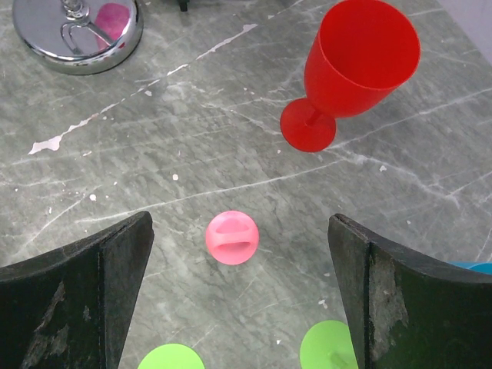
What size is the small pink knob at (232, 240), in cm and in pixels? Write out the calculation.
Real size ~ 4.1 cm
Opposite edges: (232, 211), (232, 264)
Apparent size = 264 - 211 = 53 px
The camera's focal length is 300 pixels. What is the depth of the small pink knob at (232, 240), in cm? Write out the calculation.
Depth = focal length * real size / apparent size = 300 * 4.1 / 53 = 23.2 cm
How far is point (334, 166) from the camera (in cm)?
38.8
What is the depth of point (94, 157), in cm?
35.0
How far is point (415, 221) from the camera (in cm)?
38.9
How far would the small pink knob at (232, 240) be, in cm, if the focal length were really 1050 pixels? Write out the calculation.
Depth = focal length * real size / apparent size = 1050 * 4.1 / 53 = 81.2 cm
